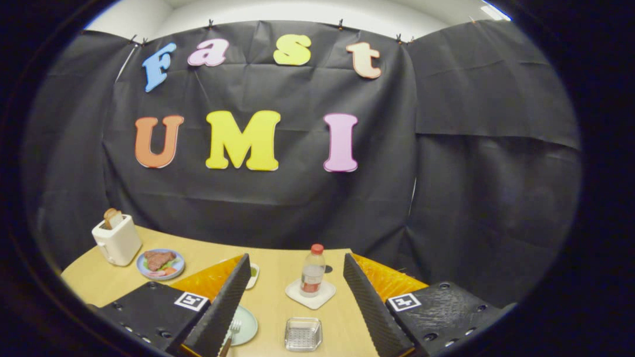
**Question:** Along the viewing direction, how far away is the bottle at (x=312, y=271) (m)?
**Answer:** The camera is 0.430 meters from the bottle at (x=312, y=271).

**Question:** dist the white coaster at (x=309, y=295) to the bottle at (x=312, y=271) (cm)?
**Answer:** approx 12.6 centimeters

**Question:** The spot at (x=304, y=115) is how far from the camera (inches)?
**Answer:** Somewhere near 31.2 inches.

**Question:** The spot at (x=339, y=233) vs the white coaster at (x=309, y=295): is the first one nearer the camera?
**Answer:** no

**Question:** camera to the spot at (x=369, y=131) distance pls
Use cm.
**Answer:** 85.5 centimeters from the camera.

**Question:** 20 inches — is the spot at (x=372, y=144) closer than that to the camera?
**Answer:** no

